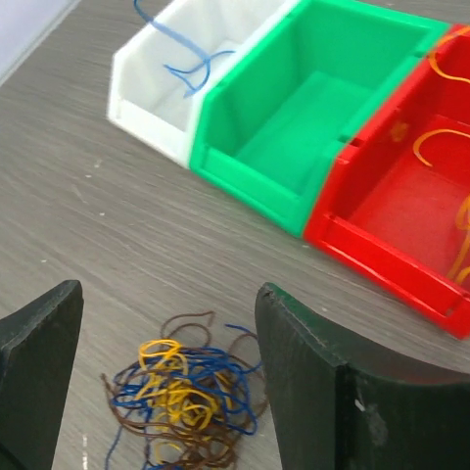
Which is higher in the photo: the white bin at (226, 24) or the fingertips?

The white bin at (226, 24).

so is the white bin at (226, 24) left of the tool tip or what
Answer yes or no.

No.

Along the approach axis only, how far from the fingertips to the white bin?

398 millimeters.

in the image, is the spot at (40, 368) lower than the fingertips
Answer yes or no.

Yes.

